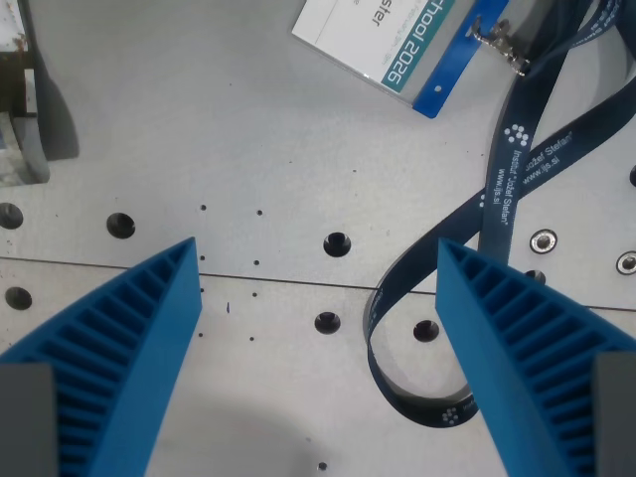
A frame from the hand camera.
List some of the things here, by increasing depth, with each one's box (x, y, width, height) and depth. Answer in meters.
- metal clamp: [470, 17, 60, 60]; 0.338 m
- dark blue lanyard: [365, 0, 271, 427]; 0.368 m

